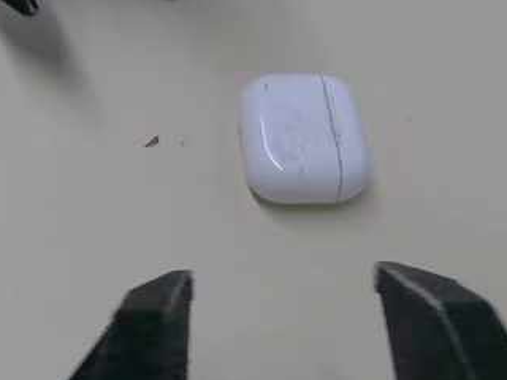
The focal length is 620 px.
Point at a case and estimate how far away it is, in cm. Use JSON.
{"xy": [301, 136], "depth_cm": 20.9}
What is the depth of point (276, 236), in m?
0.206
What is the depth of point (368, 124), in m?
0.238
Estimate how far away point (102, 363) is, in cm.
7.0
